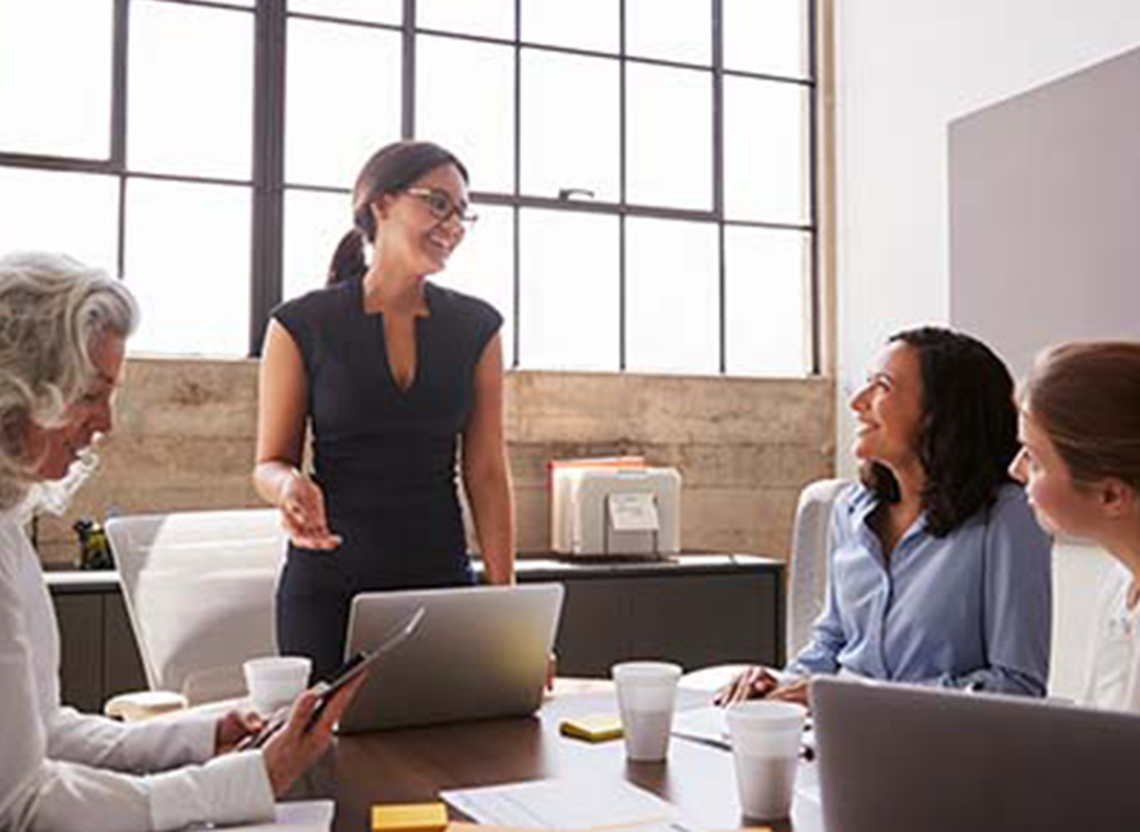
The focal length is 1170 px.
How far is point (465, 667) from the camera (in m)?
1.593
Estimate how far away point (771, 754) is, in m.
1.225
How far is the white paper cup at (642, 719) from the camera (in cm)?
145.0
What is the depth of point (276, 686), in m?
1.499
